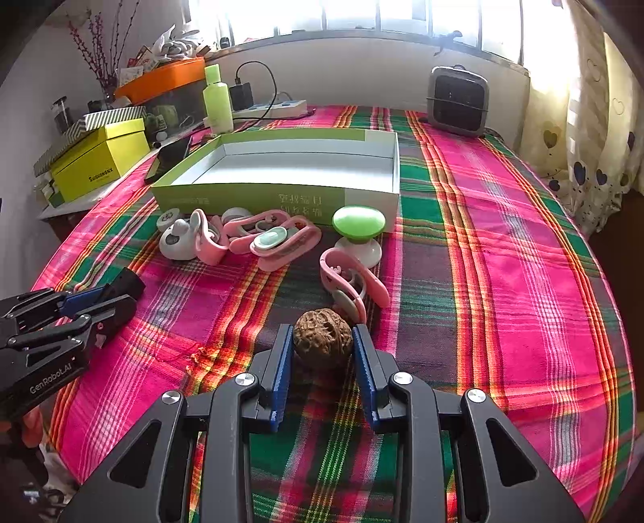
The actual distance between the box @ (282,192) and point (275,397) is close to 145 mm.
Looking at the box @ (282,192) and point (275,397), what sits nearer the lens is point (275,397).
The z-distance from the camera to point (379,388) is 72 mm.
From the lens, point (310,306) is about 147 mm away.
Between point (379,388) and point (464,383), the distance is 70 mm.
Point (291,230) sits 167 mm from the camera.
